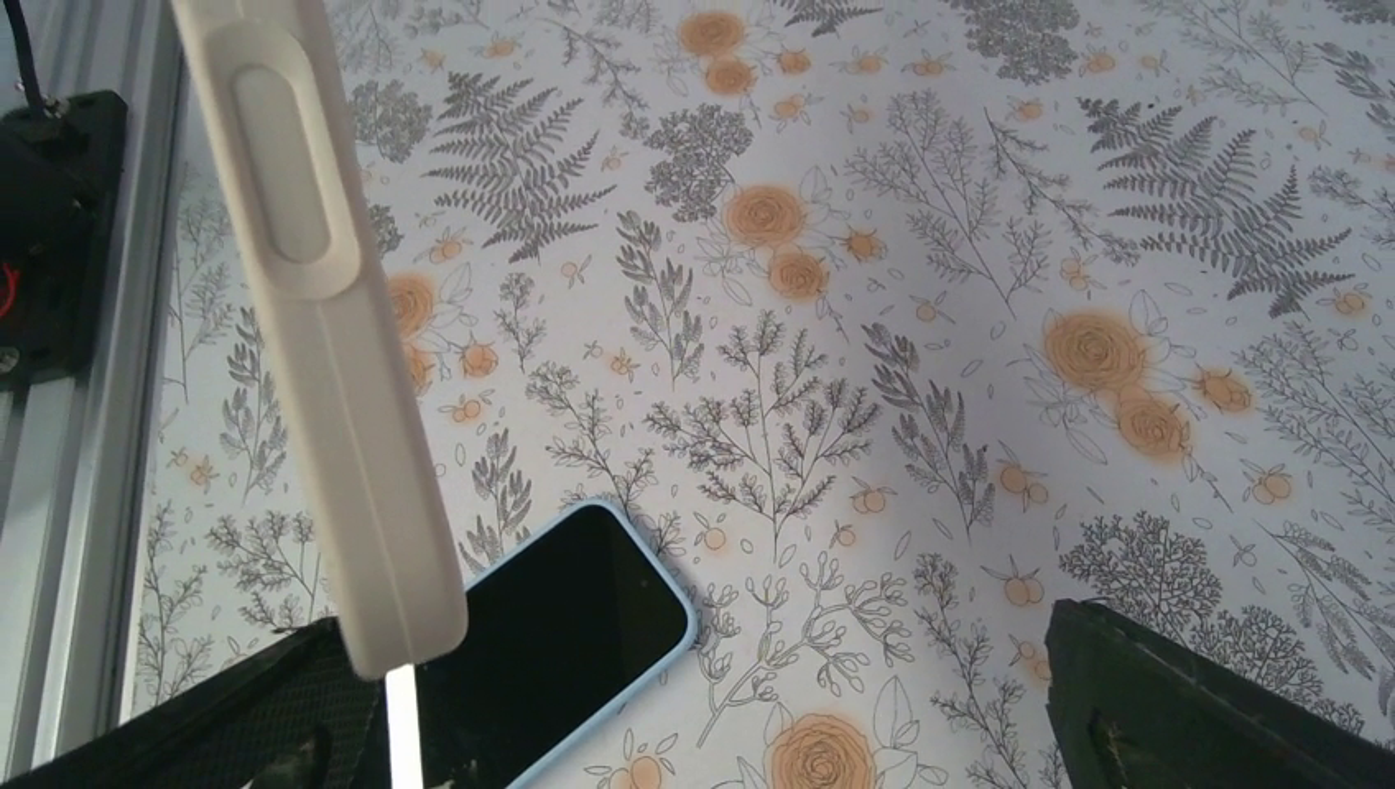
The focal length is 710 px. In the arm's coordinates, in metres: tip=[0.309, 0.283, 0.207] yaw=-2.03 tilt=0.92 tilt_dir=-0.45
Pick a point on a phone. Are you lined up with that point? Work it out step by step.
Phone: pixel (583, 620)
Going straight down, the gripper lands at: (725, 727)
Gap right in the picture ≈ -0.057 m
Gap up in the picture ≈ 0.038 m
Picture right, in the arm's axes = (cos(yaw), sin(yaw)) = (cos(-2.03), sin(-2.03)) = (-0.443, -0.896)
Picture up, in the arm's axes = (-sin(yaw), cos(yaw)) = (0.896, -0.443)
Move = gap right × picture right + gap up × picture up = -0.057 × (-0.443, -0.896) + 0.038 × (0.896, -0.443) = (0.059, 0.034) m
Goal = tip + move = (0.309, 0.283) + (0.059, 0.034) = (0.368, 0.317) m
Length of the move = √(0.059² + 0.034²) = 0.068 m
Lined up (within 0.02 m)? 0.068 ≥ 0.02, so no
